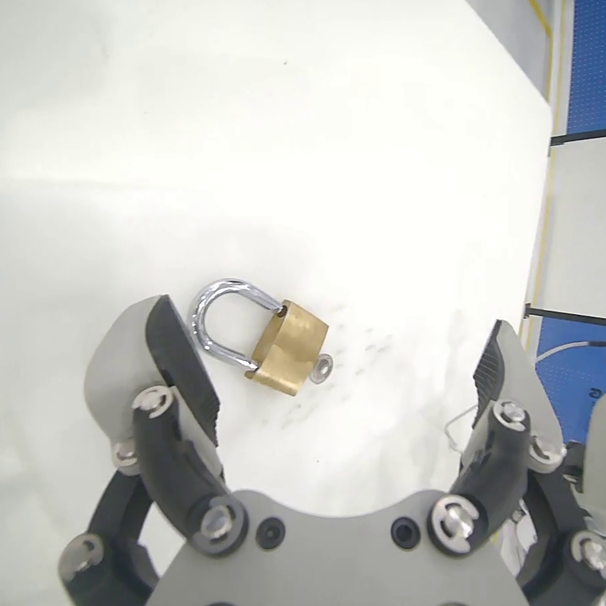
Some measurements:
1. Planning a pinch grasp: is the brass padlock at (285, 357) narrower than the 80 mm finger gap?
yes
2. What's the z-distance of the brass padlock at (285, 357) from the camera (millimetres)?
approx. 168 mm
